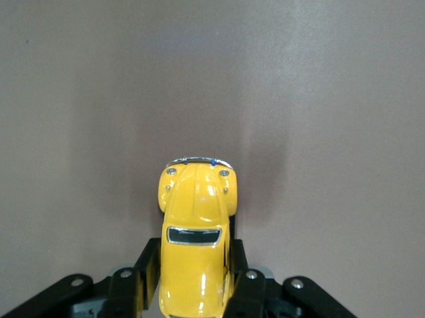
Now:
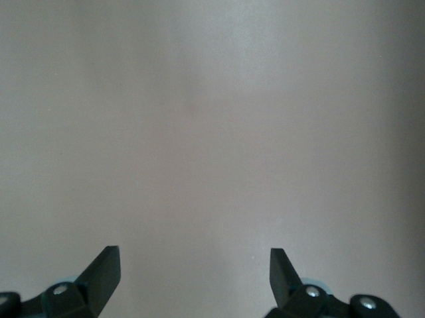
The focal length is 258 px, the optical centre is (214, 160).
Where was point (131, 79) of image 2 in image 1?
[103, 105]
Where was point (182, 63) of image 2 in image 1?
[235, 102]
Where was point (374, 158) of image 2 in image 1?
out of view
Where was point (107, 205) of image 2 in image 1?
out of view
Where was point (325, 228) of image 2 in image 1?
out of view
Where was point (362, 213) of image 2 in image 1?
out of view
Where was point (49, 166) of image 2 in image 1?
out of view
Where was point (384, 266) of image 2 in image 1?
out of view
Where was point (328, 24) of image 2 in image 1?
out of view
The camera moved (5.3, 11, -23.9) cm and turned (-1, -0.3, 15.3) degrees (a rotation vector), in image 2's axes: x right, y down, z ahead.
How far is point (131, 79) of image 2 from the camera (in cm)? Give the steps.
In image 1: (103, 105)
Lens distortion: small
Corrected for the turn = (103, 105) rotated by (1, 0.3, -15.3) degrees = (93, 132)
Disparity in y = 132 - 79 = 53 px
Pixels from centre = 132 - 160 = -28 px
Depth = (focal length * move down - pixels from centre * move ahead) / disparity = (258 * 11 - (-28) * (-23.9)) / 53 = (2838 - 669.2) / 53 = 2168.8 / 53 = 40.9 cm
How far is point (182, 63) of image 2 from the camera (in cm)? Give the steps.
In image 1: (235, 102)
Lens distortion: small
Corrected for the turn = (235, 102) rotated by (1, 0.3, -15.3) degrees = (220, 94)
Disparity in x = 220 - 182 = 38 px
Pixels from centre = 220 - 214 = 6 px
Depth = (focal length * move right - pixels from centre * move ahead) / disparity = (258 * 5.3 - 6 * (-23.9)) / 38 = (1367.4 - (-143.4)) / 38 = 1510.8 / 38 = 39.8 cm
